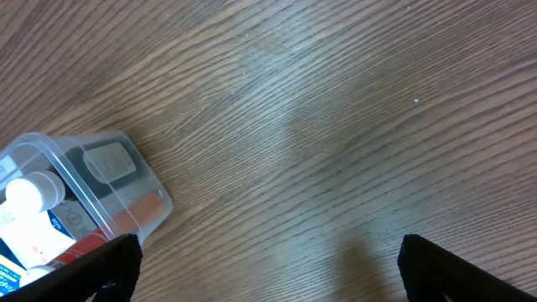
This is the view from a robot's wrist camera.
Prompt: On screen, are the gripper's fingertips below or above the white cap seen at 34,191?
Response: below

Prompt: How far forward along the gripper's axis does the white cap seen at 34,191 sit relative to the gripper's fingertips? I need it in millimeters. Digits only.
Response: 91

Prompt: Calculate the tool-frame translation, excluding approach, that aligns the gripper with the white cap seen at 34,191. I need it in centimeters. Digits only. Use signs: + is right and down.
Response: (-16.7, 3.7)

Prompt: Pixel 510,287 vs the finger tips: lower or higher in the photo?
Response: lower

